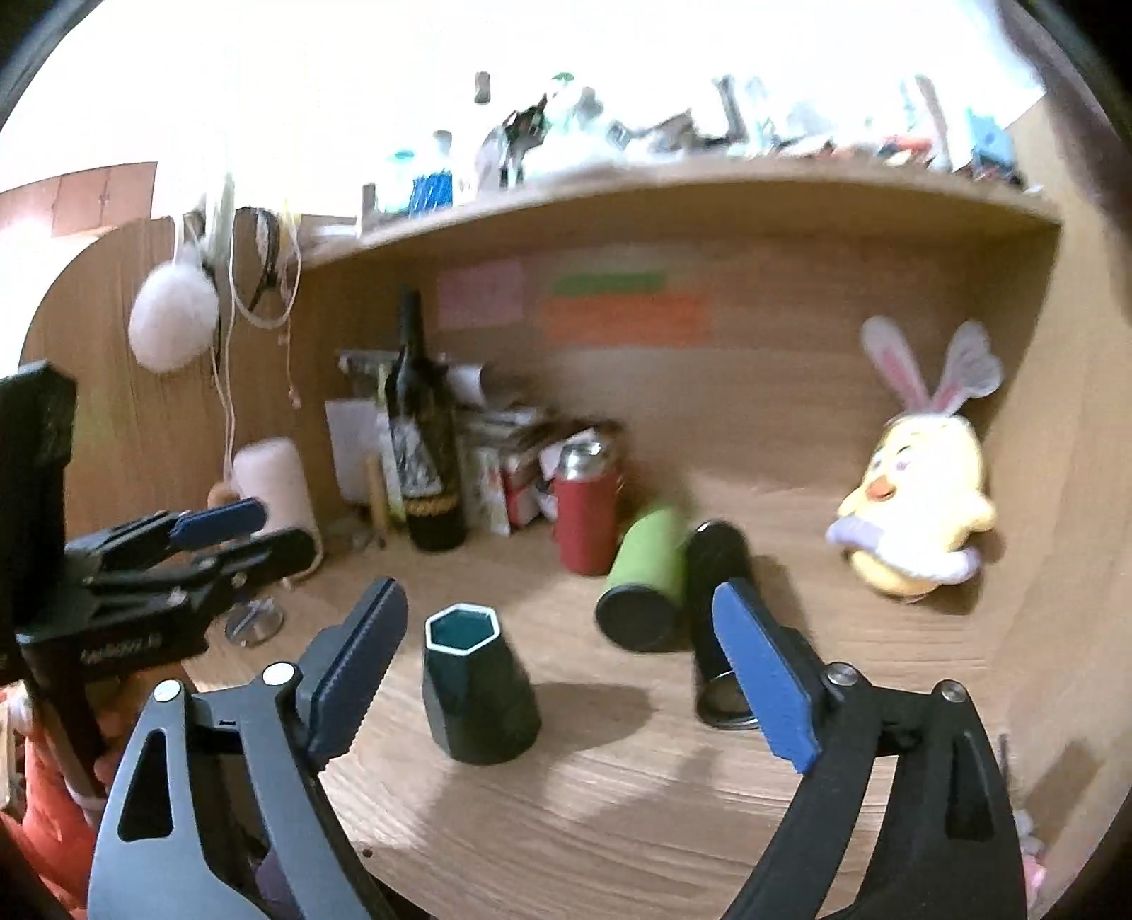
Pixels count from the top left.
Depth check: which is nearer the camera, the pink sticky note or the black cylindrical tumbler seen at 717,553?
the black cylindrical tumbler

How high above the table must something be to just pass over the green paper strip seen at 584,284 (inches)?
around 11.7 inches

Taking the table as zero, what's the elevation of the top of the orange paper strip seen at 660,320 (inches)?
around 10.4 inches

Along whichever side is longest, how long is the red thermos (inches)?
around 5.2 inches

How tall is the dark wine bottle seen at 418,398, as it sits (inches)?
around 10.0 inches

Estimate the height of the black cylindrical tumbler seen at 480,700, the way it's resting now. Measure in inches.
around 3.5 inches

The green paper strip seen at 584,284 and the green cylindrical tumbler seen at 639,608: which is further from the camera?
the green paper strip

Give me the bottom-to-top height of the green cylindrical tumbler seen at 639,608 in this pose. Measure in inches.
around 2.5 inches

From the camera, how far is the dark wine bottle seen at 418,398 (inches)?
around 17.3 inches

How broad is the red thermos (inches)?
around 2.2 inches

